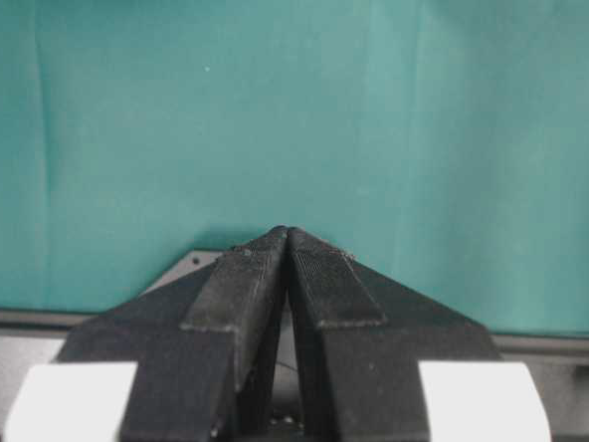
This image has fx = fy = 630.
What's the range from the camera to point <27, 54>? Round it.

approx. 40 centimeters

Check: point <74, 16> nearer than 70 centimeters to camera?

yes

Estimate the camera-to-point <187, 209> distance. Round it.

approx. 43 centimeters

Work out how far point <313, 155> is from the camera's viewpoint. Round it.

approx. 42 centimeters

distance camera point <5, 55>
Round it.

approx. 40 centimeters

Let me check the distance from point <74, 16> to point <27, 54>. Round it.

approx. 4 centimeters

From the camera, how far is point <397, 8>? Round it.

approx. 40 centimeters

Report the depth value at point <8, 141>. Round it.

approx. 41 centimeters

